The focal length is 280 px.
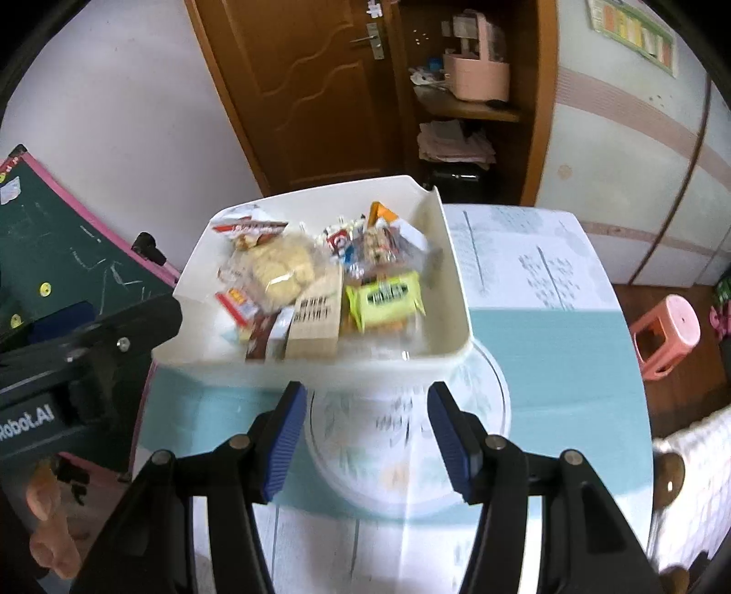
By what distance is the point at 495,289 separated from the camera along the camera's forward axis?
0.986 ft

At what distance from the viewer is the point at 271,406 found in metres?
0.268

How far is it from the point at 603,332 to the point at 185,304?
19.64 inches

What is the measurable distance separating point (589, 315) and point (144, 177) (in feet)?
3.919

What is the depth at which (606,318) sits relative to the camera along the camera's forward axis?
25.0cm

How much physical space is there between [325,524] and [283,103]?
4.854 feet

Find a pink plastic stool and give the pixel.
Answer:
(665,334)

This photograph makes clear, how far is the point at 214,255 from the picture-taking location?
341mm

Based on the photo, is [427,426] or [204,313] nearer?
[427,426]

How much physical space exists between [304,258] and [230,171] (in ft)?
4.061

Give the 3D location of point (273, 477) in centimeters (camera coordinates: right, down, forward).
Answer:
(-2.9, 5.0, 7.2)

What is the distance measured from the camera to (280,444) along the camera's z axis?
3.31 inches

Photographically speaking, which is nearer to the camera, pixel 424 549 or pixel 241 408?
pixel 424 549

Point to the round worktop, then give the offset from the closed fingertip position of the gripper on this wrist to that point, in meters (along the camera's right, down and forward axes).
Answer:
(548, 347), offset (0.193, -0.001, 0.121)

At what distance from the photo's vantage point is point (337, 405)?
25.9cm

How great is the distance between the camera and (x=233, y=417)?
0.874 ft

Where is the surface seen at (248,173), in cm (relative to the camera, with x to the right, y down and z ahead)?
(-64.0, -76.6, 129.0)

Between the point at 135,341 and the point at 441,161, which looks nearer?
the point at 135,341

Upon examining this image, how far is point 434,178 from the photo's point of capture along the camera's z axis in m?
0.932
